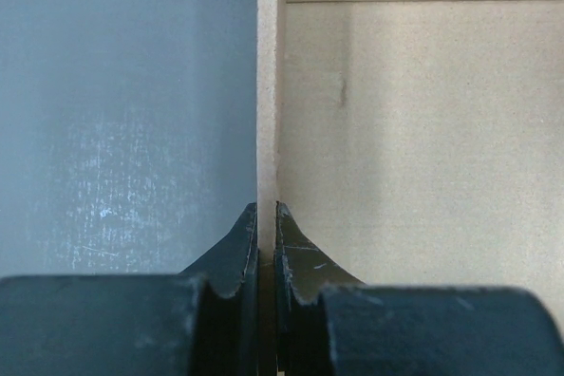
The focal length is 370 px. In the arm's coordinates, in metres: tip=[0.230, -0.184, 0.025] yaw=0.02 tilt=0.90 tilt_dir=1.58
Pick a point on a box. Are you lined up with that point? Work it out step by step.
Box: pixel (410, 65)
Going straight down, the gripper lands at: (267, 209)
Offset right in the image ≈ 0.062 m
Offset up in the image ≈ 0.063 m
Image right, in the arm's axes = (cos(yaw), sin(yaw)) = (cos(0.02), sin(0.02)) = (1.000, 0.020)
Image up, in the arm's axes = (-sin(yaw), cos(yaw)) = (-0.020, 1.000)
Move = offset right × image right + offset up × image up = 0.062 × (1.000, 0.020) + 0.063 × (-0.020, 1.000) = (0.061, 0.064) m
Target = tip + move = (0.230, -0.184) + (0.061, 0.064) = (0.291, -0.120) m
Length of the move = √(0.061² + 0.064²) = 0.088 m
Lined up (within 0.02 m)? 0.088 ≥ 0.02, so no
